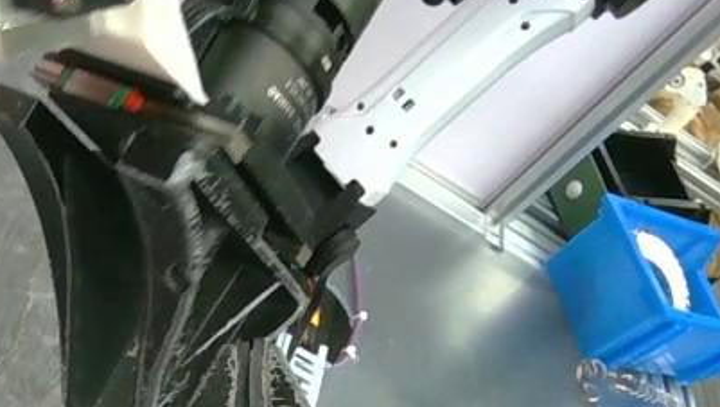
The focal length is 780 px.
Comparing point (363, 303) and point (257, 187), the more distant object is point (363, 303).
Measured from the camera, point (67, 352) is 260 millimetres away.
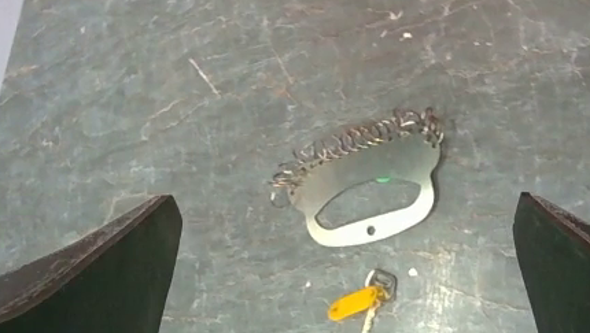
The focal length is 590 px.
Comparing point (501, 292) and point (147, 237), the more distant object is point (501, 292).
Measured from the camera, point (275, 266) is 544 millimetres away.
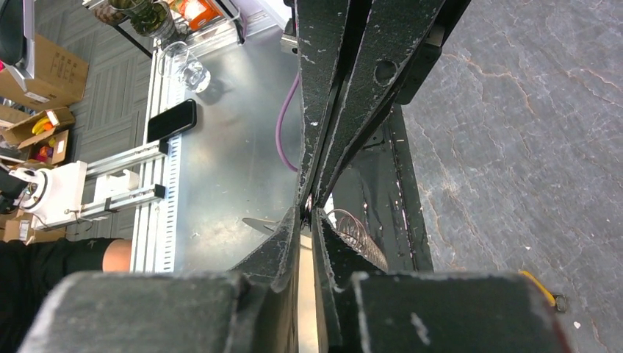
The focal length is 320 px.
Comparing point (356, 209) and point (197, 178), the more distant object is point (197, 178).
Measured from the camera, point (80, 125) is 2394 millimetres away.
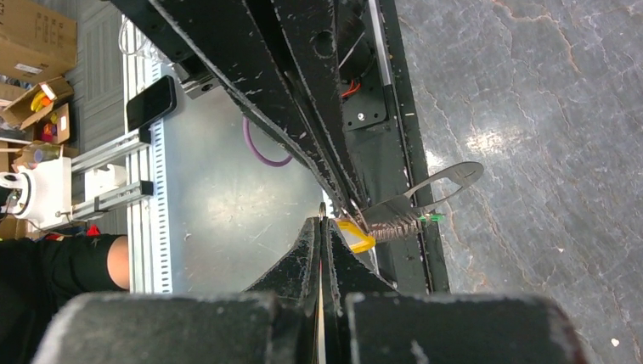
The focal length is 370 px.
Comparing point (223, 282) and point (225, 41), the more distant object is point (223, 282).
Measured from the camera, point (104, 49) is 2381 millimetres away.
